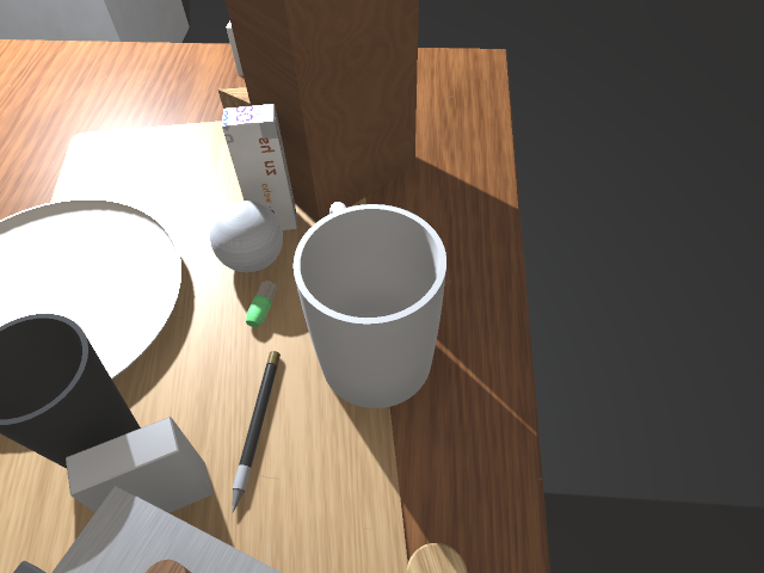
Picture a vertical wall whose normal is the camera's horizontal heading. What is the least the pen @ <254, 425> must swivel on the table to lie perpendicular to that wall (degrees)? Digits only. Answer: 9
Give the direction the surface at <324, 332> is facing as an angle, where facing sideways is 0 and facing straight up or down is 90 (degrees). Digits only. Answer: 1
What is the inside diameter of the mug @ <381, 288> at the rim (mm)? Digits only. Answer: 81
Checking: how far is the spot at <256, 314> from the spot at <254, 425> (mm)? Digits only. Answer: 88
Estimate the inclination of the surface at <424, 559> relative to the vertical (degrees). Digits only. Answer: 90
